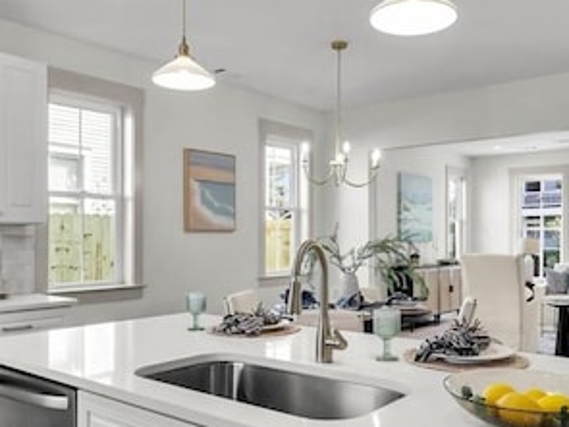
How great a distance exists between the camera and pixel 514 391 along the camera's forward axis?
113 cm

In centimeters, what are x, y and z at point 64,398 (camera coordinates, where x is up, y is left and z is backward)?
(-52, 62, -165)

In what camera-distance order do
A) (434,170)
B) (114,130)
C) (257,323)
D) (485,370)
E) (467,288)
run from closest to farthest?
(485,370)
(257,323)
(114,130)
(467,288)
(434,170)

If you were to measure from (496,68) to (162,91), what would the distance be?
9.08 feet

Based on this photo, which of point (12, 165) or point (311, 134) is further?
point (311, 134)

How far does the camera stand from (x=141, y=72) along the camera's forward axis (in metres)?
4.79

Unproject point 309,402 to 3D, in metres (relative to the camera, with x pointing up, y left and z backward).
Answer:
(-0.56, -0.08, -1.72)

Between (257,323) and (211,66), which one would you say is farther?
(211,66)

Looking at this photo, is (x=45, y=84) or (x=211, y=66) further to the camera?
(x=211, y=66)

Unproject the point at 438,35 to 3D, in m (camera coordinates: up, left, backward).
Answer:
(1.24, -1.09, -4.19)

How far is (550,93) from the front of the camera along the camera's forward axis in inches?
201

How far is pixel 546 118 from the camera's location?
16.8ft

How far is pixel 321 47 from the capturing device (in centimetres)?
449

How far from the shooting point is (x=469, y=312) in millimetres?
3388

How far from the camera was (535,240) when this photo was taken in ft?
30.1

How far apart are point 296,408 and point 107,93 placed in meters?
3.42

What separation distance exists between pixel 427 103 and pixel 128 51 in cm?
289

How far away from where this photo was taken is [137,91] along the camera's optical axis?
15.5 feet

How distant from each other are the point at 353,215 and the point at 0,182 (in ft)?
12.3

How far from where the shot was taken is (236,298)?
377 cm

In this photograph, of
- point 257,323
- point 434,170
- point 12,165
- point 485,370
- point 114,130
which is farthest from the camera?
point 434,170

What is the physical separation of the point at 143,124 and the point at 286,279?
7.50ft

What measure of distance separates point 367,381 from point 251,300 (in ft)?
8.09
